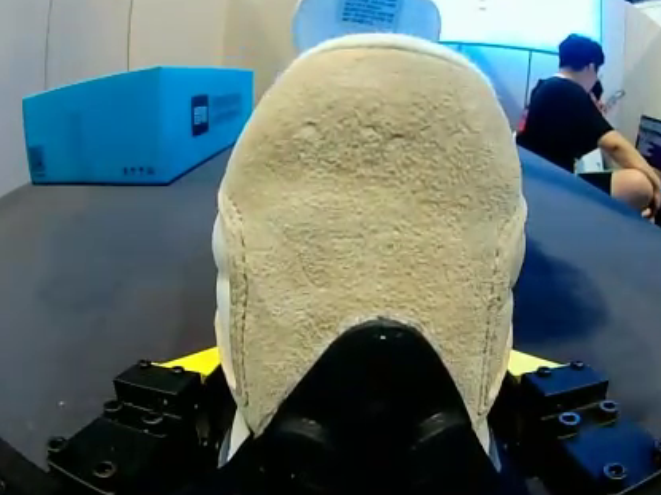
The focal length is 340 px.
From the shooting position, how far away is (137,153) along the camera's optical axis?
0.35 m

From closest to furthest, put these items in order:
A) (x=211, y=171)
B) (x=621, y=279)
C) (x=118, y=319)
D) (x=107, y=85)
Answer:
(x=118, y=319) < (x=621, y=279) < (x=107, y=85) < (x=211, y=171)

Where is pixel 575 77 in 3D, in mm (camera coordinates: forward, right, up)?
(1000, 1021, 704)

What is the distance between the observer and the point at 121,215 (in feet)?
0.94

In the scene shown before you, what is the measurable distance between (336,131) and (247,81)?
0.64 metres

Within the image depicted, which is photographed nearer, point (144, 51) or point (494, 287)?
point (494, 287)

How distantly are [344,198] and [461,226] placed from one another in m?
0.02

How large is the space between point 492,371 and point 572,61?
5.088 feet

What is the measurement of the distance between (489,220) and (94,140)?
1.510ft

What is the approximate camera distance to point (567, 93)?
3.006ft

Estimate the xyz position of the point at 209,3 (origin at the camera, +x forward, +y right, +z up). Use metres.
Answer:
(2.023, -1.019, 1.877)

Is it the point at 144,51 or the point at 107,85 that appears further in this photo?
the point at 144,51

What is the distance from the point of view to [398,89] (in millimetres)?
59

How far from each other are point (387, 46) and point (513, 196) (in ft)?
0.14

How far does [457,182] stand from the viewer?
62 mm

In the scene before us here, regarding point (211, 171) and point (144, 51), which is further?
point (144, 51)

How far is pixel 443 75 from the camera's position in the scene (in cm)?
5.9

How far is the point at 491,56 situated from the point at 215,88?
76.32 inches

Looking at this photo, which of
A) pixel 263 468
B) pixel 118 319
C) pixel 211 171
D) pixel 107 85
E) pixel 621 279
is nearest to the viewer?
pixel 263 468

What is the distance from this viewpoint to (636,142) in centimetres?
165.2

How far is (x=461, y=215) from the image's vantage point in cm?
6.3

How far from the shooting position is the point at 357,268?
2.50 inches

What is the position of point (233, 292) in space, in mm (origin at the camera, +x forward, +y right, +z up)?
(69, -21, -10)
